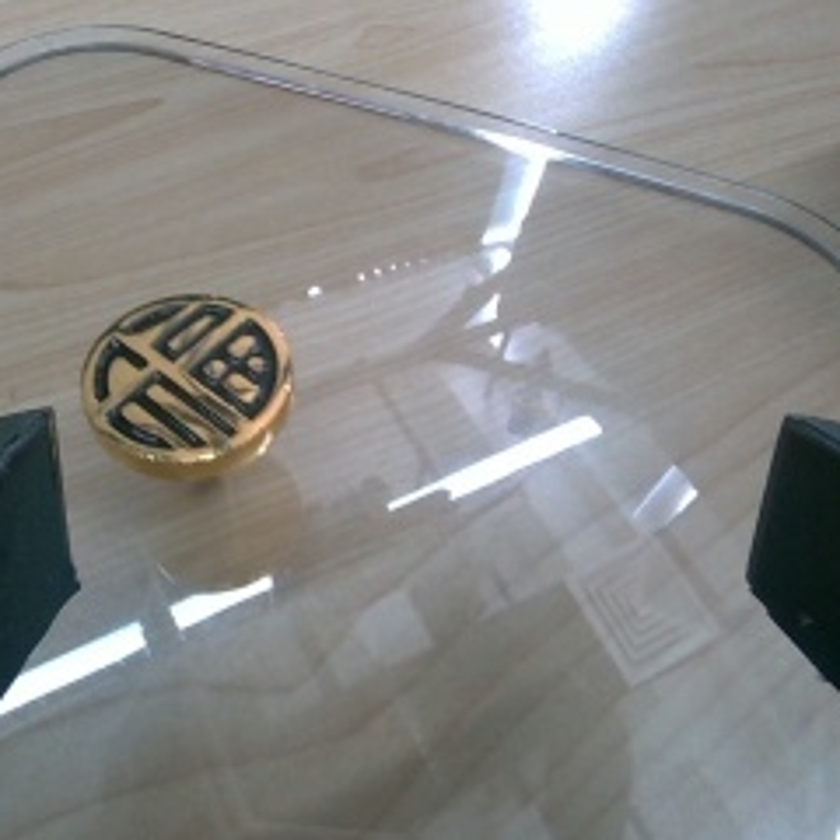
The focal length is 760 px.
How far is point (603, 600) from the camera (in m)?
0.135
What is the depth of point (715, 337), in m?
0.168
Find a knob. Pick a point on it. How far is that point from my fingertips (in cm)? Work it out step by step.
Where the fingertips would meet: at (404, 470), depth ≈ 11.4 cm
Knob: at (187, 383), depth ≈ 11.9 cm
Ahead = object depth - fingertip depth = 11.9 - 11.4 = 0.5 cm
Right of the fingertips ≈ -3.3 cm
Down from the fingertips ≈ -1.3 cm
Total distance = √(ahead² + right² + down²) = √(0.5² + (-3.3)² + (-1.3)²) = 3.6 cm
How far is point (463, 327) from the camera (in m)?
0.169
